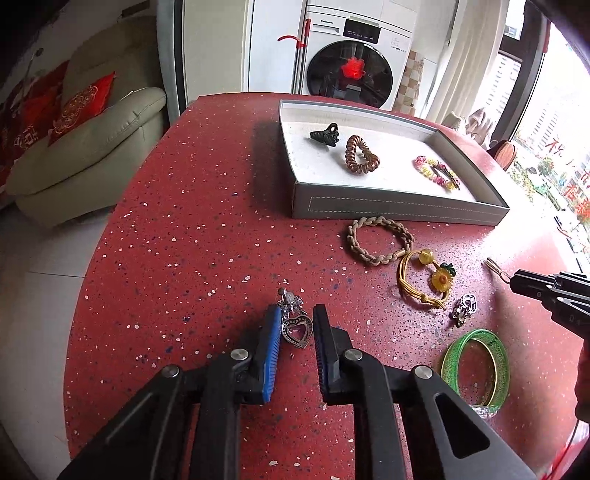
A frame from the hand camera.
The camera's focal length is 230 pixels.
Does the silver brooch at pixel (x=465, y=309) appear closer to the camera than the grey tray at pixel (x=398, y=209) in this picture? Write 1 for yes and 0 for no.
1

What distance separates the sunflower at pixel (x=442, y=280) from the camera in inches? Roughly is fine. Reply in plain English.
The sunflower at pixel (x=442, y=280) sits about 6 inches away.

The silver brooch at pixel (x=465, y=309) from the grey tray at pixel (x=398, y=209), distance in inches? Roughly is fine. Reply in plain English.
It comes to 4 inches.

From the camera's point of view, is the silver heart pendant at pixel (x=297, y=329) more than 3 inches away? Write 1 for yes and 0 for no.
1

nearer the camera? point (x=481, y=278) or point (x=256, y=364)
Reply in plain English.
Point (x=256, y=364) is the nearer one.

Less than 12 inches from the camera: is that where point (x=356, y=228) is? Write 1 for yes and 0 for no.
1

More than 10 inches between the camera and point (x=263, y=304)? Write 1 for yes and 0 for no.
0

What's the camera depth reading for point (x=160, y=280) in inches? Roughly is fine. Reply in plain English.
6 inches from the camera.

